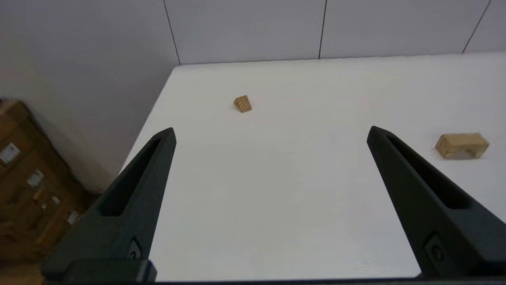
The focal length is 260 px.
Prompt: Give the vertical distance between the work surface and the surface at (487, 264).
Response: 0.257 m

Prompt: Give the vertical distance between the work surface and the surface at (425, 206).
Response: 0.250 m

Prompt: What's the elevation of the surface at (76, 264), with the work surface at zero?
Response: 0.264 m

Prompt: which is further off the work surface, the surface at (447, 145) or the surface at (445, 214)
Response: the surface at (445, 214)

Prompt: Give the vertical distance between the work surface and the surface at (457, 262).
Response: 0.251 m

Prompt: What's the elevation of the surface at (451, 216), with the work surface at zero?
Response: 0.257 m

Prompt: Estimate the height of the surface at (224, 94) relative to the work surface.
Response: 0.000 m

